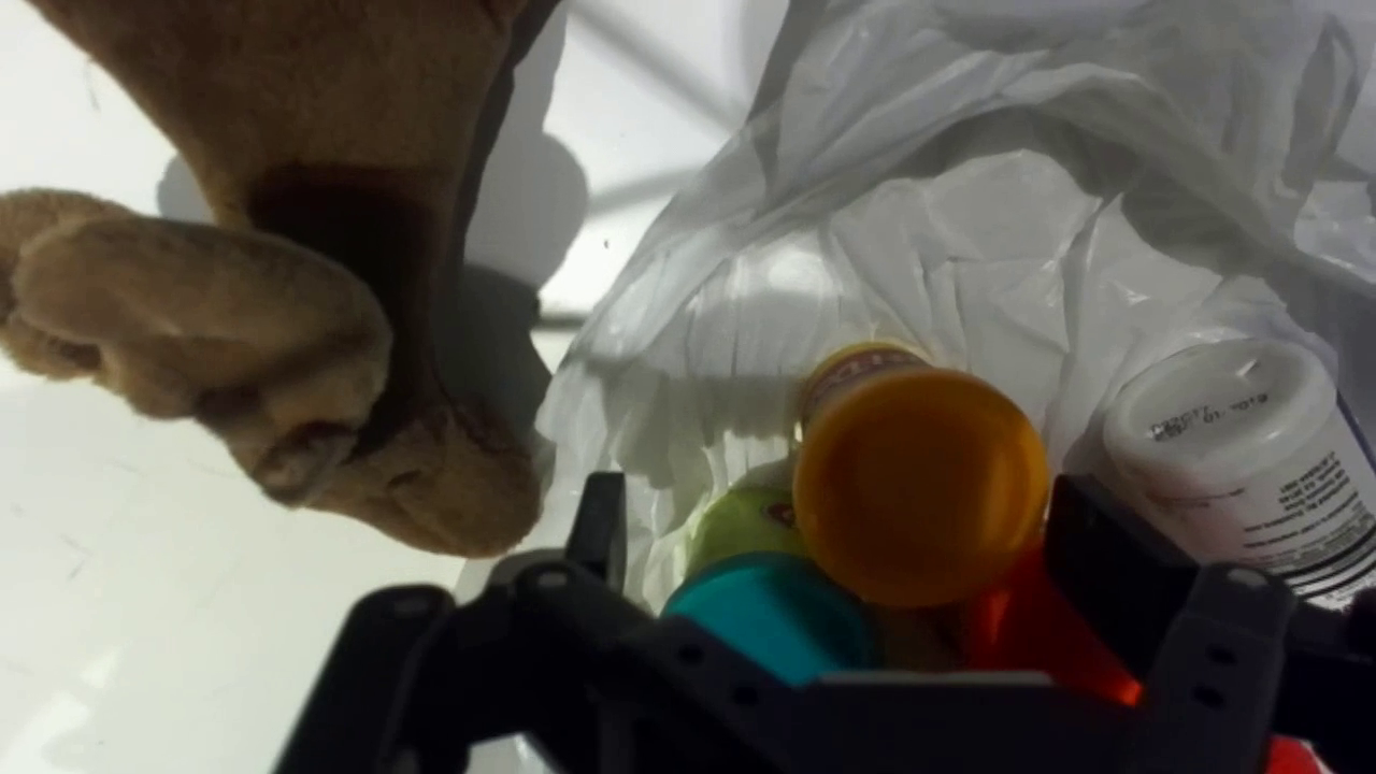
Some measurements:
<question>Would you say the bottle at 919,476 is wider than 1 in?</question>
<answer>yes</answer>
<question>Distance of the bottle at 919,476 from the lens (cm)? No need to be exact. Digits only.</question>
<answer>15</answer>
